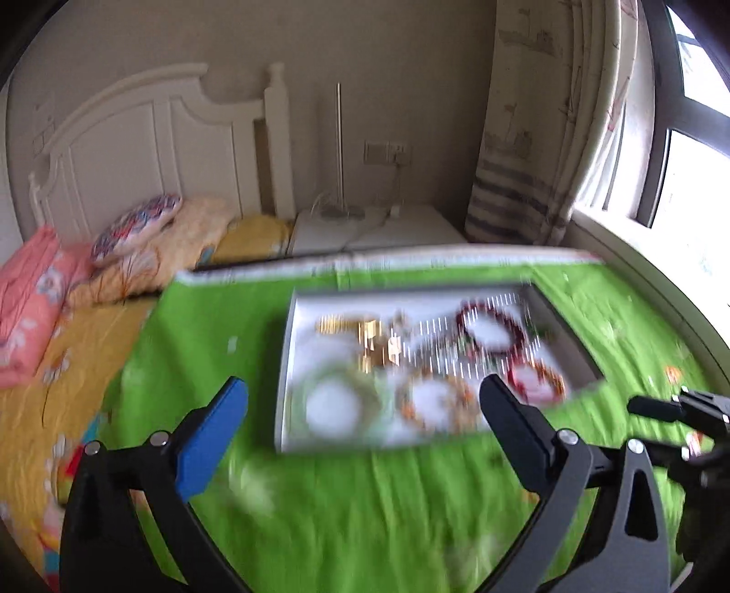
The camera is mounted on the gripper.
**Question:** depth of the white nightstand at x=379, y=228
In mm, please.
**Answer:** 840 mm

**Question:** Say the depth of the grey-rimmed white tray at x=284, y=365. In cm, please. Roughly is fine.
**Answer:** 21 cm

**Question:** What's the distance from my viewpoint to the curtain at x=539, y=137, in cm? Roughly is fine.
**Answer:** 58 cm

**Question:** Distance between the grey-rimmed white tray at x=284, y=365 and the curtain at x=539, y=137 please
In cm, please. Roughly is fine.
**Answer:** 83 cm

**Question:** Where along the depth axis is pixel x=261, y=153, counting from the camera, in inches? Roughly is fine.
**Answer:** 33 in

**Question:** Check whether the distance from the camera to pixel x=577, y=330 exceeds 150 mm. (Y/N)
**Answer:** Y

